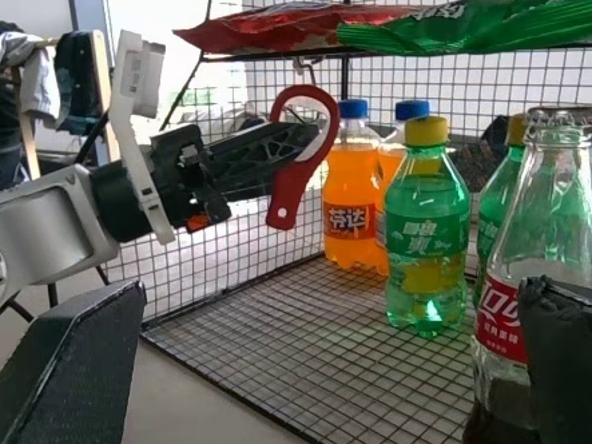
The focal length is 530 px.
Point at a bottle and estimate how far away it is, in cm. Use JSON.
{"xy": [426, 201], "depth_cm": 36.1}
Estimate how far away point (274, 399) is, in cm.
33.9
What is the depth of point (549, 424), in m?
0.086
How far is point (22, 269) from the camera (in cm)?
28.4
